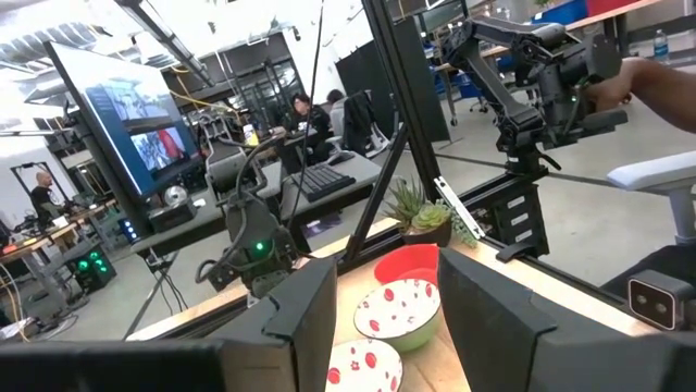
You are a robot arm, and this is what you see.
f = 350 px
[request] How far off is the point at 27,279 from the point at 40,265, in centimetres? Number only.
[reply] 21.0
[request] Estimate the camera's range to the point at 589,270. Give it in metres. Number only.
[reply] 1.655
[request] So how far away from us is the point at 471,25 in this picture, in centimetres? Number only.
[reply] 70.7
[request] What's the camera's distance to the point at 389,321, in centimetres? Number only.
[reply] 48.6
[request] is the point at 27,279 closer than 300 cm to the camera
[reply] No
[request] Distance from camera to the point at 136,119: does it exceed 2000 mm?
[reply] No
